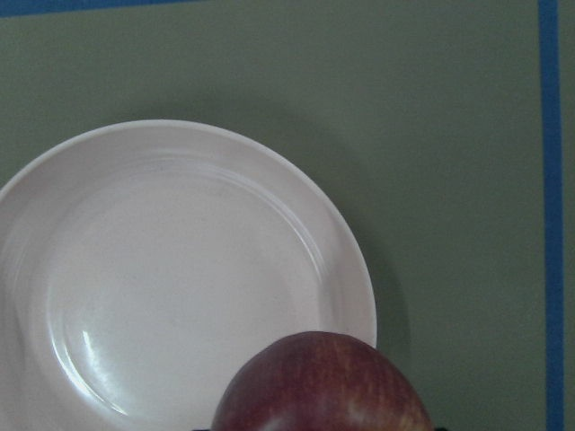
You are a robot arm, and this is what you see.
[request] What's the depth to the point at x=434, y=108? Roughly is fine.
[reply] About 9 inches from the camera.
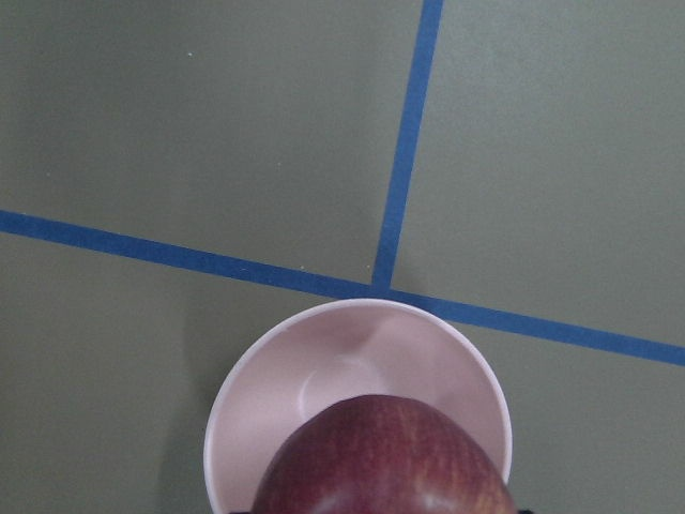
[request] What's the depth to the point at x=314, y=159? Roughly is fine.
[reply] About 10 inches from the camera.
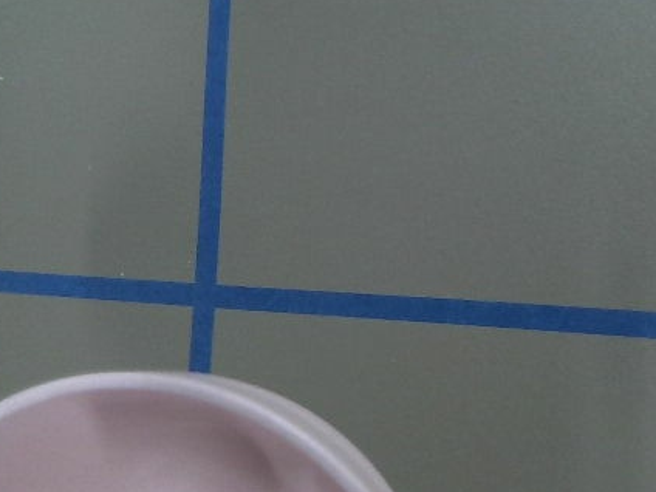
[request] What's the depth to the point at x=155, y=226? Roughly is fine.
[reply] About 13 inches from the camera.
